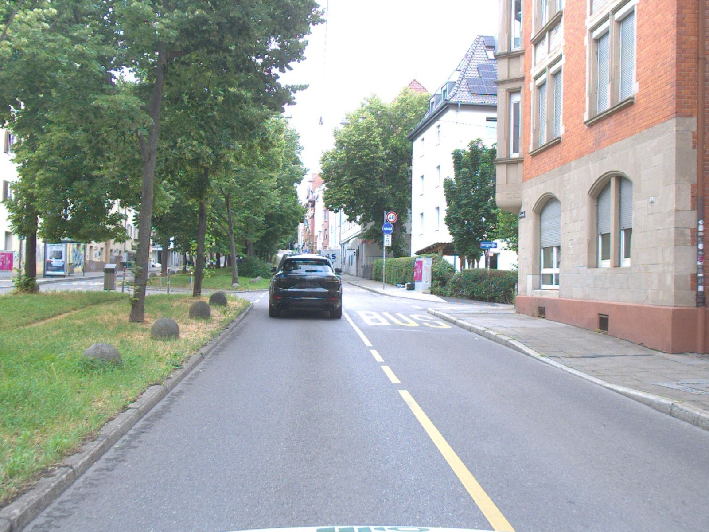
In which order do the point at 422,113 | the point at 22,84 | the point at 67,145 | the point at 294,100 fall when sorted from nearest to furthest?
the point at 22,84
the point at 294,100
the point at 67,145
the point at 422,113

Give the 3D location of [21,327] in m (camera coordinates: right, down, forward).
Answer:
(-5.67, 1.00, 12.03)

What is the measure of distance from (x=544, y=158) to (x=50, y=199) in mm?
13382

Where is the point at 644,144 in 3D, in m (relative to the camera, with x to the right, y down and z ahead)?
(5.80, -2.31, 14.45)

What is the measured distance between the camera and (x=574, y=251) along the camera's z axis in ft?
59.2

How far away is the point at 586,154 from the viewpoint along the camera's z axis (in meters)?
17.4

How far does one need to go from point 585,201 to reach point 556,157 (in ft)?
8.06

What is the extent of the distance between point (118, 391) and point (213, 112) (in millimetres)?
10463

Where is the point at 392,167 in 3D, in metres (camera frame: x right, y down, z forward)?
(3.32, -8.26, 63.28)

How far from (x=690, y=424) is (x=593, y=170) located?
10250 millimetres

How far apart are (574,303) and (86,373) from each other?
1286 centimetres

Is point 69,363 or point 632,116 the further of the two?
point 632,116

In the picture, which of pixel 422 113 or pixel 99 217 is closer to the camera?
pixel 99 217

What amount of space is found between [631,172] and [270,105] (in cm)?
785

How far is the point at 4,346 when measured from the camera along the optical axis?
380 inches

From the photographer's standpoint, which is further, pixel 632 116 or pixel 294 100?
pixel 294 100

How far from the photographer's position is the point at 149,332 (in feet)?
42.1

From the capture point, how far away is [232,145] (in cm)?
1973

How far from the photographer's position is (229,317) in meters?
16.7

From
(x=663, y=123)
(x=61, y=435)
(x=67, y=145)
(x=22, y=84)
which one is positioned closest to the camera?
(x=61, y=435)

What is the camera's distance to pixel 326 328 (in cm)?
1634

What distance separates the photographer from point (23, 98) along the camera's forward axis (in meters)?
12.6

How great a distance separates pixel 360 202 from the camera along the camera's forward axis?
59.6m
